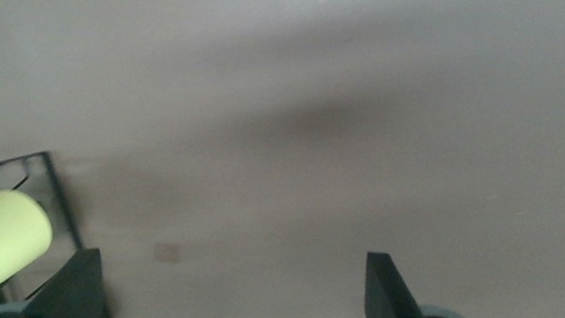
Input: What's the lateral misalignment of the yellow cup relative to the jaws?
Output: 227 millimetres to the left
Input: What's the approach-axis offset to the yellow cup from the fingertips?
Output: 237 millimetres
